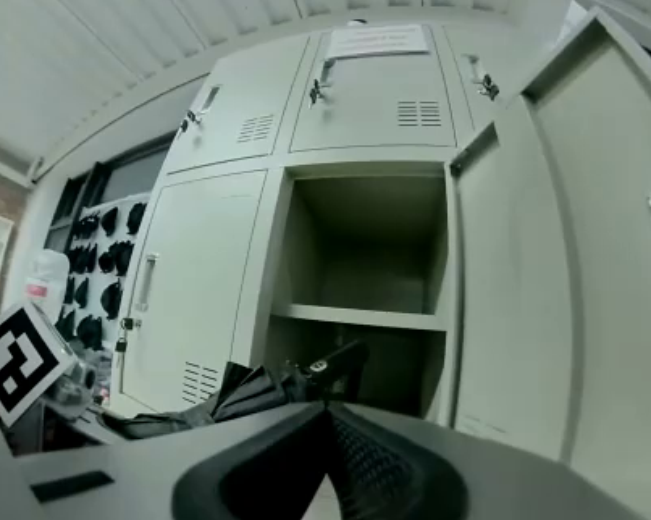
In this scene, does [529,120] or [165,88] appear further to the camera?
[165,88]

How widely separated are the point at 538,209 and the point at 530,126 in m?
0.08

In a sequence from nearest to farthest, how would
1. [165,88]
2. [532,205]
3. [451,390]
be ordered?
1. [532,205]
2. [451,390]
3. [165,88]

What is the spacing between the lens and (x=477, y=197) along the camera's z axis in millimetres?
259

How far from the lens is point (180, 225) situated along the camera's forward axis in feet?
1.34

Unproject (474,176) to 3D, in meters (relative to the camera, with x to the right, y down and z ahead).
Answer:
(0.182, -0.107, 0.270)

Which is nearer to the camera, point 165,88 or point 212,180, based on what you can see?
point 212,180

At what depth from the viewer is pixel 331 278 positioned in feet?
2.38

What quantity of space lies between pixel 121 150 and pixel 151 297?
112.78 inches

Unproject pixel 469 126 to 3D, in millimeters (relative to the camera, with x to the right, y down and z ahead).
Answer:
(219, -212, 326)

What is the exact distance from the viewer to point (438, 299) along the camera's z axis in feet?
1.40

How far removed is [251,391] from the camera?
0.18 m

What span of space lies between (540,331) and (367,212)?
41.0 centimetres

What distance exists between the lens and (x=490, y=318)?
20.7 centimetres

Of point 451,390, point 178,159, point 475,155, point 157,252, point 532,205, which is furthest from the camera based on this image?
point 178,159

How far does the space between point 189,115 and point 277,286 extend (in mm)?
450

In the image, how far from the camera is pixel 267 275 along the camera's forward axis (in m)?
0.34

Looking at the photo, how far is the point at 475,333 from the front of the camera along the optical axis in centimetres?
22.3

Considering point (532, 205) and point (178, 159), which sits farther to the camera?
point (178, 159)

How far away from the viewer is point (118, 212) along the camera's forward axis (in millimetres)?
1793

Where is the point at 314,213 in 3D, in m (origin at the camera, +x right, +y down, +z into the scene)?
(-0.026, -0.108, 0.569)

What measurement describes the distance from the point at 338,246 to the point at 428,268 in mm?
283

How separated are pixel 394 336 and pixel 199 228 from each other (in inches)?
21.21
